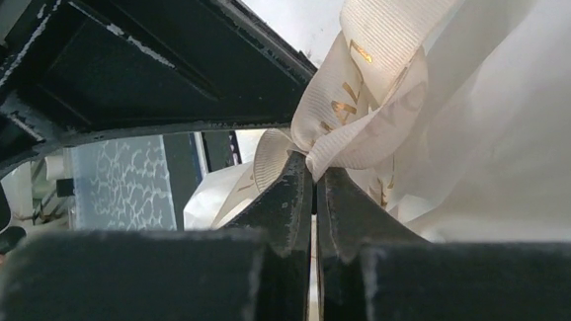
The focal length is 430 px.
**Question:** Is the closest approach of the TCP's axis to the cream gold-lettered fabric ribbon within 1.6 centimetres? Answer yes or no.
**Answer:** no

